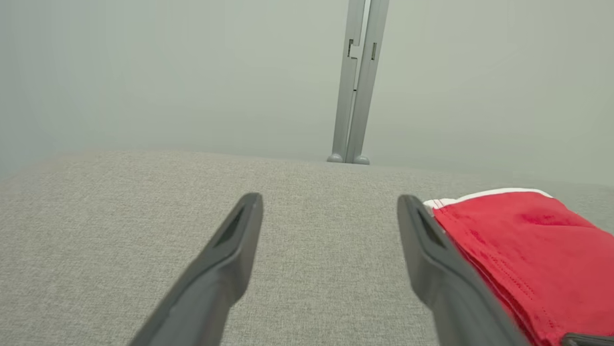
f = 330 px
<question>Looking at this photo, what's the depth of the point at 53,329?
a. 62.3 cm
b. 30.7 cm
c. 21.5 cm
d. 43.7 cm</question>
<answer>c. 21.5 cm</answer>
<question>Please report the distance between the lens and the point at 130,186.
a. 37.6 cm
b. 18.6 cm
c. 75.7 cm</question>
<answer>a. 37.6 cm</answer>
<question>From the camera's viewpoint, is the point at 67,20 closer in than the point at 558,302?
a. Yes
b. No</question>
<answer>b. No</answer>
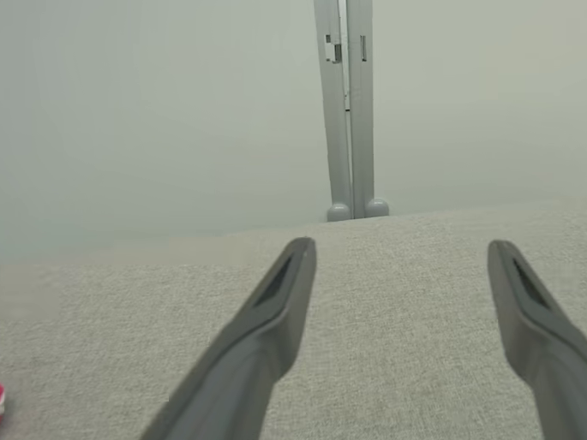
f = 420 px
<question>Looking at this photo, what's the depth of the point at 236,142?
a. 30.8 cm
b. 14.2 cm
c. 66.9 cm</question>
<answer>c. 66.9 cm</answer>
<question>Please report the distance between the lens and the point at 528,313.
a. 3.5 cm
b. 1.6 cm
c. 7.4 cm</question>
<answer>c. 7.4 cm</answer>
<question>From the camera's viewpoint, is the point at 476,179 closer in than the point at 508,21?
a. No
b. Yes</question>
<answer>a. No</answer>
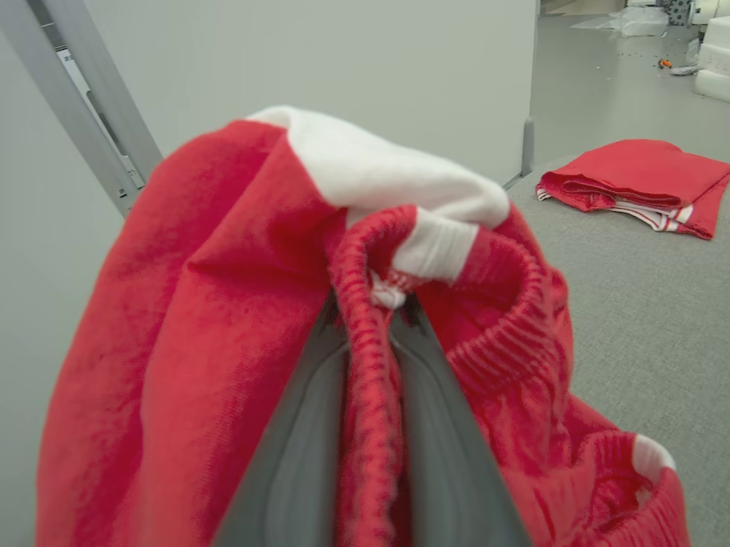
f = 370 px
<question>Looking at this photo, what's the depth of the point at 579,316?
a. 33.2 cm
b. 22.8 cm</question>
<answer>a. 33.2 cm</answer>
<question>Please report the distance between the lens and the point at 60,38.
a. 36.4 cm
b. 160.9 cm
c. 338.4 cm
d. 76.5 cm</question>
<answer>a. 36.4 cm</answer>
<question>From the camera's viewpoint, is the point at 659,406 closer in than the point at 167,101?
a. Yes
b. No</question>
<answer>a. Yes</answer>
